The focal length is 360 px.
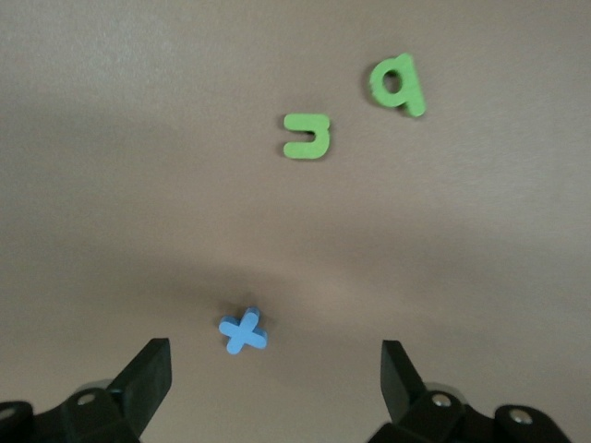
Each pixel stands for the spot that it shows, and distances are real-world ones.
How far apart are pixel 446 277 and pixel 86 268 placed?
212mm

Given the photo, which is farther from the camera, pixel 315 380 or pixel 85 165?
pixel 315 380

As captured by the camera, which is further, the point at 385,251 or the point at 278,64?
the point at 385,251

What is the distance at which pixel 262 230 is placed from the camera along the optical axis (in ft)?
0.672

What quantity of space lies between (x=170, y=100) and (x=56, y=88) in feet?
0.193

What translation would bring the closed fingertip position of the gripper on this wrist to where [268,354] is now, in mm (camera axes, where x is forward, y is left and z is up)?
(58, 8, -18)

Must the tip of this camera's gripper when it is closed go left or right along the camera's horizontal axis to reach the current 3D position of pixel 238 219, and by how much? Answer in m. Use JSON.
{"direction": "left", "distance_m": 0.023}

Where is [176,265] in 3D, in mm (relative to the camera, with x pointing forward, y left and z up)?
(208, 71, -23)

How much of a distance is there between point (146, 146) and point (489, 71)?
0.189 m

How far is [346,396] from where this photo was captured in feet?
0.755

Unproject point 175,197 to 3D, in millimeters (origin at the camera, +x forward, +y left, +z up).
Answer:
(199, 68, 15)

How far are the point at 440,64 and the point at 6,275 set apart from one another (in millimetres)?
271

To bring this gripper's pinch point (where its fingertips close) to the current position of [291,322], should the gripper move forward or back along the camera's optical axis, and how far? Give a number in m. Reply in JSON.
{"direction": "forward", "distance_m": 0.054}

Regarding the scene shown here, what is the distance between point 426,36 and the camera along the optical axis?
186mm

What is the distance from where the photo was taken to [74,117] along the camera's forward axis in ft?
0.618

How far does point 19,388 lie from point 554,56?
1.203 ft

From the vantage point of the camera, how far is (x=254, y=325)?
8.22 inches

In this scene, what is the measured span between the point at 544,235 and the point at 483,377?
0.098m

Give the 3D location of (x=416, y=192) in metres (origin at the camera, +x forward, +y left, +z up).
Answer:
(0.203, -0.067, 0.019)

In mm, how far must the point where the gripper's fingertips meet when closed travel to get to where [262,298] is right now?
54

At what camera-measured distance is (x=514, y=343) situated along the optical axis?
22.6 centimetres

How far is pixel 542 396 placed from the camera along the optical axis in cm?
23.5

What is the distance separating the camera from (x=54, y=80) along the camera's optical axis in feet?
0.604

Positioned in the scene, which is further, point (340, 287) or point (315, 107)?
point (340, 287)

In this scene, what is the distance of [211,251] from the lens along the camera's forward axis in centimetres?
20.7
